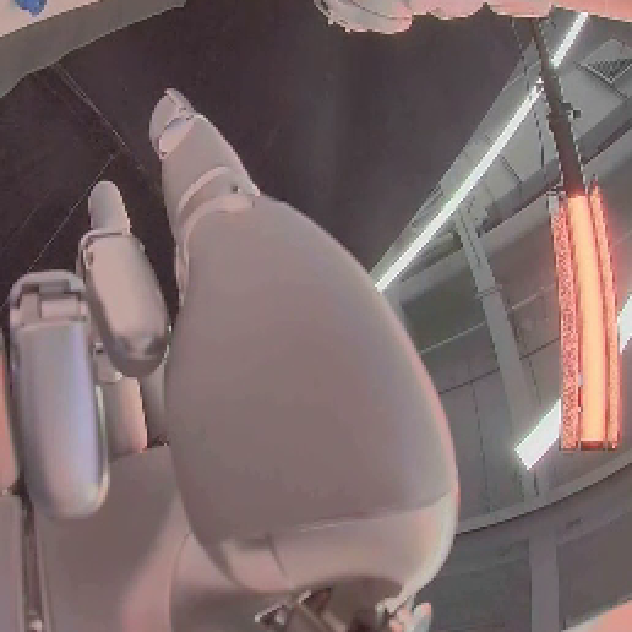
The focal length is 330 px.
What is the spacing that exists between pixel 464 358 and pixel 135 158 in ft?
9.34

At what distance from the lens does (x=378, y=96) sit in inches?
43.13

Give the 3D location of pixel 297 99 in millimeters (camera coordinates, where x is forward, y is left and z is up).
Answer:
(1004, 35, 567)

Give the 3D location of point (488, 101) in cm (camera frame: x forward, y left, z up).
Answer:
(125.2, -78.9, 67.1)

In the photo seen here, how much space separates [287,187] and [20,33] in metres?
1.02

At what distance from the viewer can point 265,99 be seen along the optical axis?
96.8 cm

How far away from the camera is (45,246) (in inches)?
24.68

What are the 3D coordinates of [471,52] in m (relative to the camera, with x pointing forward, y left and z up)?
(1.123, -0.683, 0.776)

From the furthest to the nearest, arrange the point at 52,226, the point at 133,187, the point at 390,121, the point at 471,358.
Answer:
1. the point at 471,358
2. the point at 390,121
3. the point at 133,187
4. the point at 52,226

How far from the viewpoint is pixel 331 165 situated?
3.847ft

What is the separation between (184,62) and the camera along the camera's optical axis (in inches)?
31.63

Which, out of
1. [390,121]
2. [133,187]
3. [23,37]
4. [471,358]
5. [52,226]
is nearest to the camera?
[23,37]

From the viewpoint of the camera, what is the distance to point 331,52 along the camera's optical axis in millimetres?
958

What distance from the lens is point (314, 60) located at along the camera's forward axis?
37.48 inches

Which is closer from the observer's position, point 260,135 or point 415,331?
point 260,135

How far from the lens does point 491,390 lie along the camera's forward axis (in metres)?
2.77

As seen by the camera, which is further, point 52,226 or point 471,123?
point 471,123

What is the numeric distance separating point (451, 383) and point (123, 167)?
9.575 ft

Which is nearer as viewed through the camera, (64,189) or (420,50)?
(64,189)

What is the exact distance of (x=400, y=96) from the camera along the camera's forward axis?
3.682 ft

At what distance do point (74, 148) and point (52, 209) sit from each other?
17.9cm

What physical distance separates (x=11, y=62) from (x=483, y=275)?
2914 millimetres

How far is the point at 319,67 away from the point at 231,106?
0.31 meters
